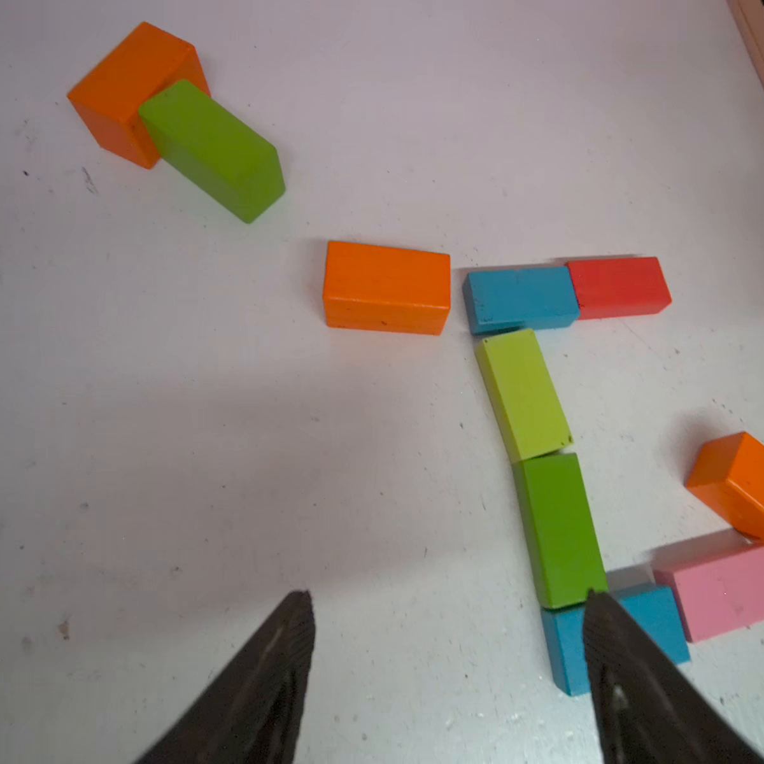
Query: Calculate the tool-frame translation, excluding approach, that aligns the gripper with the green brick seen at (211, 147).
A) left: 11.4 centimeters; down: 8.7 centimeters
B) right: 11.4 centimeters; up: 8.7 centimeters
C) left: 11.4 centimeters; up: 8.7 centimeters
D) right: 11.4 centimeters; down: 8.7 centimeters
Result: C
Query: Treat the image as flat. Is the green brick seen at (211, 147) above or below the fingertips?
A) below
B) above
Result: B
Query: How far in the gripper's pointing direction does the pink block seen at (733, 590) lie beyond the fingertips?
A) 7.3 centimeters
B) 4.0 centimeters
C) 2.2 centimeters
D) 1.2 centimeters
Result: A
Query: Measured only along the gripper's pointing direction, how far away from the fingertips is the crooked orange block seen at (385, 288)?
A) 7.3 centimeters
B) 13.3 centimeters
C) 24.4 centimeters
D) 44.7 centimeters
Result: B
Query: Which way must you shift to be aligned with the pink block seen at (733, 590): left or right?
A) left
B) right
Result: B
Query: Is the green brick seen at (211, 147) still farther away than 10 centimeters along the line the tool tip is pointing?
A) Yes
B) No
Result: A
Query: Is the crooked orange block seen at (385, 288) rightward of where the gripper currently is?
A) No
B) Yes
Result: A
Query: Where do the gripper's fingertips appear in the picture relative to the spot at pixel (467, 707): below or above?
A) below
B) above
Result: B
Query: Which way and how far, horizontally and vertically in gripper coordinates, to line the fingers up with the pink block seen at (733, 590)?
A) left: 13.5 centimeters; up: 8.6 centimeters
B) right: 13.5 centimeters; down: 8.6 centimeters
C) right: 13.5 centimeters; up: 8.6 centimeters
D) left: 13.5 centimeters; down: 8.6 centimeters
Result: B
